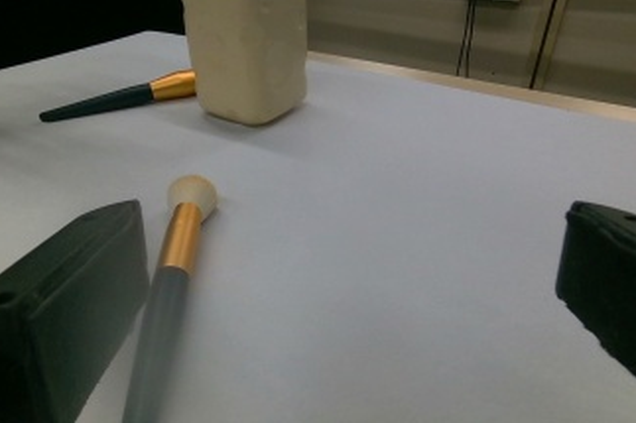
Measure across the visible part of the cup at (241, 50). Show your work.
True span ≈ 9.6 cm
Endpoints: (190, 50), (306, 50)
Span in the image = 306 − 190 = 116 px
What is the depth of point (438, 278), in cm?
21.5
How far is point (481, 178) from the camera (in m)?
0.293
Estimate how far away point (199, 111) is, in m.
0.398
